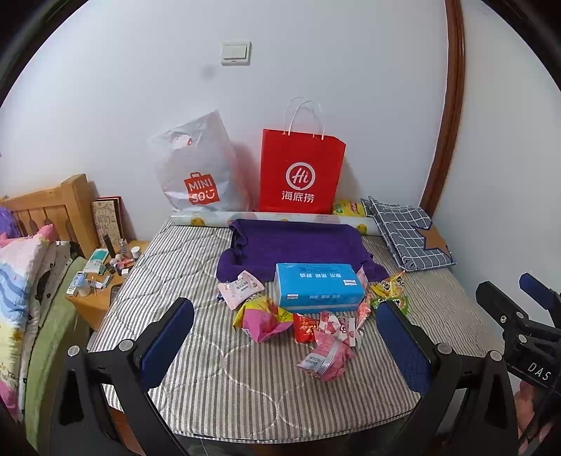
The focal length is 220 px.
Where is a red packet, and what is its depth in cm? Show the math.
Location: (305, 326)
Opposite edges: (293, 328), (316, 328)
Apparent span = 316 - 293 = 23 px
Physical span ~ 3.6 cm
Depth = focal length * physical span / apparent span = 220 * 3.6 / 23 = 34.4 cm
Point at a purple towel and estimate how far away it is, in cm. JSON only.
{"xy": [295, 242], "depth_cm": 58.1}
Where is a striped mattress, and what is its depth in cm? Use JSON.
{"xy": [175, 266], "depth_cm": 44.8}
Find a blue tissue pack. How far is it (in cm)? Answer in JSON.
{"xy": [319, 287], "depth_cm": 36.6}
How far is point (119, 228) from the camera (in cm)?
70.1
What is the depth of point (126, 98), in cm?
47.6
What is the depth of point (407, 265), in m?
0.509
